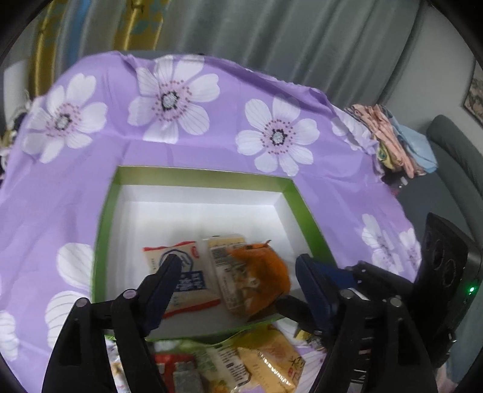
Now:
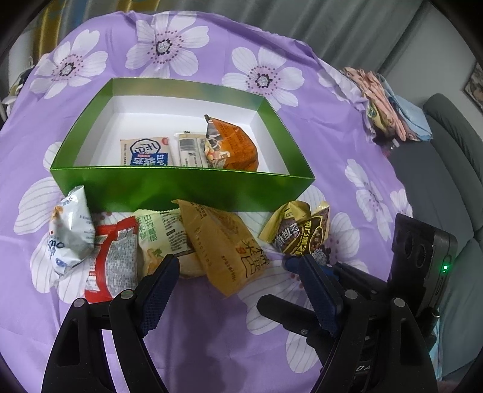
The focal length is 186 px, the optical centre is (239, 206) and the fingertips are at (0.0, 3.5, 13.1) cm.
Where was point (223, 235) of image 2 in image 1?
[278, 368]
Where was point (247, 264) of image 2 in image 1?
[296, 380]
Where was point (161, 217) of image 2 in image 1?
[217, 352]
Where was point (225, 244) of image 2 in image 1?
[280, 374]
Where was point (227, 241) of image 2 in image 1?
[281, 371]
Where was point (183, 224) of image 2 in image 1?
[240, 358]
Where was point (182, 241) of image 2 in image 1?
[243, 372]
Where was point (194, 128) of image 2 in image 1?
[223, 230]
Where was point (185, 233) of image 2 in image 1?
[243, 365]
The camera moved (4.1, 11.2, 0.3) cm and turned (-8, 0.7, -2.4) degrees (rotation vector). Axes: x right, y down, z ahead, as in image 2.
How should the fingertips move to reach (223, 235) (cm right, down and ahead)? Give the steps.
Match in image 1: (278, 368)
Lens distortion: too large to triangulate
Depth ≈ 14.0 cm
Right of the camera = (x - centre x) · depth / focal length = (223 - 239) · 14.0 / 186 = -1.2 cm
Down from the camera = (y - centre y) · depth / focal length = (235 - 206) · 14.0 / 186 = 2.2 cm
Offset = (right, down, depth) - fingertips = (-1.2, 2.2, 14.0) - (0.0, 3.5, 13.1) = (-1.2, -1.3, 0.9) cm
Between the fingers? maybe
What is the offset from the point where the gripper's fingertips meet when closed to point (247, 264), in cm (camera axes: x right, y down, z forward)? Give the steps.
Match in image 1: (296, 380)
Lens distortion: too large to triangulate
Depth ≈ 13.5 cm
Right of the camera = (x - centre x) · depth / focal length = (247 - 239) · 13.5 / 186 = 0.6 cm
Down from the camera = (y - centre y) · depth / focal length = (264 - 206) · 13.5 / 186 = 4.2 cm
Offset = (right, down, depth) - fingertips = (0.6, 4.2, 13.5) - (0.0, 3.5, 13.1) = (0.6, 0.7, 0.4) cm
Between the fingers? yes
